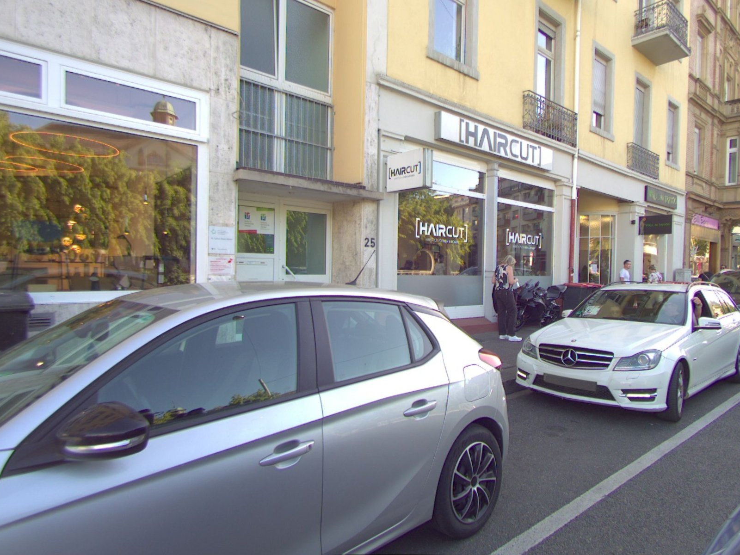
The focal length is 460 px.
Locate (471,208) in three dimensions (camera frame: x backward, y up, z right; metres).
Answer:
(-10.16, 1.49, 2.26)

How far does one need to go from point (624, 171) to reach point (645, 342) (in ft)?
36.3

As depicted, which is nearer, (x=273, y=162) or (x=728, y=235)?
(x=273, y=162)

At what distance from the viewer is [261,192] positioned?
7475 millimetres

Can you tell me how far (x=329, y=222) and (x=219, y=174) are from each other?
2.51 meters

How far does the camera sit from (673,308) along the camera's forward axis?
6109mm

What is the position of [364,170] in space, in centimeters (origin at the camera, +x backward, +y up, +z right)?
(-766, 171, -9)

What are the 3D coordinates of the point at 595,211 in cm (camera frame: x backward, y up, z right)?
(-1500, 213, 754)

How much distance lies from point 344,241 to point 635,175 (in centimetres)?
1130

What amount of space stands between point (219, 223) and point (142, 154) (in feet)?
13.5

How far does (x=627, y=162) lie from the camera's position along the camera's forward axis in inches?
547

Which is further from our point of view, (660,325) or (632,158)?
(632,158)

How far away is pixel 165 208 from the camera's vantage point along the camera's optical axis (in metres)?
7.85

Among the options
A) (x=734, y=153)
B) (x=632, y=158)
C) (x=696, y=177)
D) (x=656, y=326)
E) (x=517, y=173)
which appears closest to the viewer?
(x=656, y=326)

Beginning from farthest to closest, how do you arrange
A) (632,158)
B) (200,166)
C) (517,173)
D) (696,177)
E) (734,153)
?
(734,153) > (696,177) > (632,158) > (517,173) > (200,166)

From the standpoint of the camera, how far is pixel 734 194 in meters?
20.2

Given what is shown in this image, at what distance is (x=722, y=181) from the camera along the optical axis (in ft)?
65.5

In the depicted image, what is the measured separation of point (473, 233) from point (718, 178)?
16214 millimetres

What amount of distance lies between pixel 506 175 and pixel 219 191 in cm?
681

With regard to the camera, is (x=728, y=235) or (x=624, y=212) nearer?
(x=624, y=212)

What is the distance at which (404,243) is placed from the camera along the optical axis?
601 inches

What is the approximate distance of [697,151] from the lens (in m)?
18.9

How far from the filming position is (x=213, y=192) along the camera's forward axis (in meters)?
6.11
